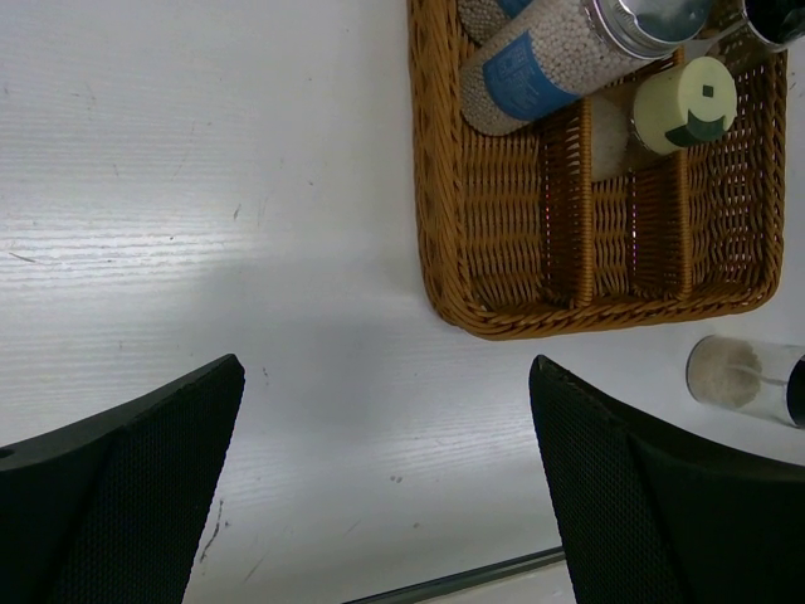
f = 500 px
1. how far forward must the claw go to be level with the tray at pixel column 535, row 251
Measure in cm.
18.7
2. Is the tray found on the right side of the jaws from the camera's view? (Y/N)
Y
3. Relative to my fingertips, how far to the side is the yellow-green cap? Measure in cm. Use signs: + is left.
-16.3
4. Tool tip moves 40 cm along its heading. Still short of the yellow-green cap afterwards? (Y/N)
N
